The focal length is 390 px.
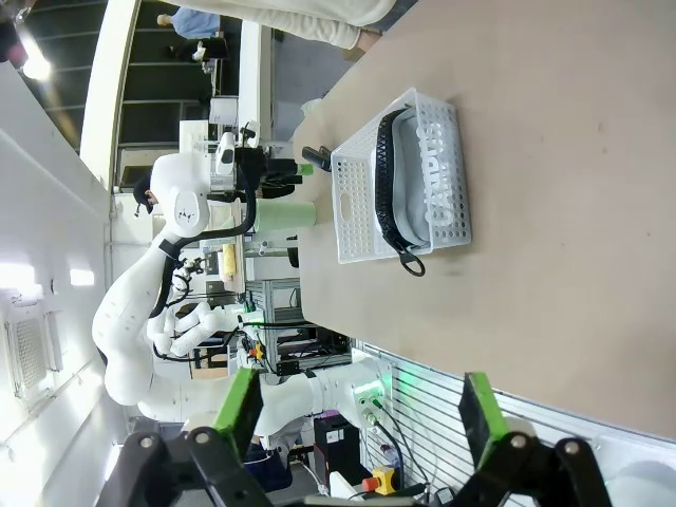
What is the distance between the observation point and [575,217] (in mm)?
348

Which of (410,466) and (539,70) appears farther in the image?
(410,466)

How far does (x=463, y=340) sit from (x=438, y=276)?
0.391 ft

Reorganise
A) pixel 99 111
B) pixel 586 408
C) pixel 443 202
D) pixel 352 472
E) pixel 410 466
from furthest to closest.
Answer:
pixel 99 111
pixel 352 472
pixel 410 466
pixel 443 202
pixel 586 408

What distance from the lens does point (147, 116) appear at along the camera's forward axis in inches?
156.06

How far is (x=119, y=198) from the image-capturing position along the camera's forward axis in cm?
404.9

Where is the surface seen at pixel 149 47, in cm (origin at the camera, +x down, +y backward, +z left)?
(-265.8, -379.7, 222.3)

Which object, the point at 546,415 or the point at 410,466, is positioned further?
the point at 410,466

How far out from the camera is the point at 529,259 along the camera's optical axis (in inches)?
16.90

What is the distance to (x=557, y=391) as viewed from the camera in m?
0.39

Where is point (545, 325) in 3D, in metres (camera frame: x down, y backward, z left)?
(0.073, -0.413, -0.257)

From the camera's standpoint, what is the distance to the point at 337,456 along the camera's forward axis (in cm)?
109.5

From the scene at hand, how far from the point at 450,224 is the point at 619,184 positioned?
0.21m

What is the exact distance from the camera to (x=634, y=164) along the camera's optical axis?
26.5 centimetres

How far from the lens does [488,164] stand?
1.538 ft

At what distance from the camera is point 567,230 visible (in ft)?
1.19

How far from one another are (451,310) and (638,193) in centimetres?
38.4

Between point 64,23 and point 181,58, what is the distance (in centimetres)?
174.3

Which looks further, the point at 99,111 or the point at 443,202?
the point at 99,111

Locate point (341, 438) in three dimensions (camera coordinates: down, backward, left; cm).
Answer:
(53.3, -110.6, -2.9)

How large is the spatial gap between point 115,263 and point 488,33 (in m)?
4.66

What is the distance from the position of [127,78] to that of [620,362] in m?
5.01

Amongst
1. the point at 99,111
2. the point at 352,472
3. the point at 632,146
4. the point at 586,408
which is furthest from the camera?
the point at 99,111
